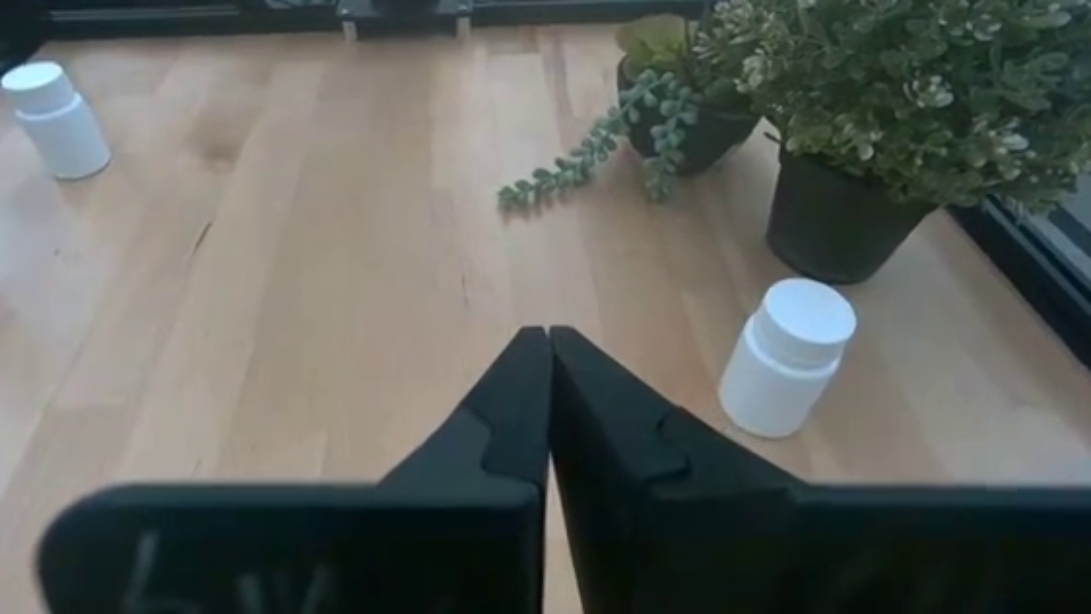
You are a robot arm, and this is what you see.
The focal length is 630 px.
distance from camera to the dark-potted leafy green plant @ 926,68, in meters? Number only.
0.235
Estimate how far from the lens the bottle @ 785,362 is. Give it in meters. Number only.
0.260
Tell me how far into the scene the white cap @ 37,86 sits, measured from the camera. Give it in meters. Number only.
0.397
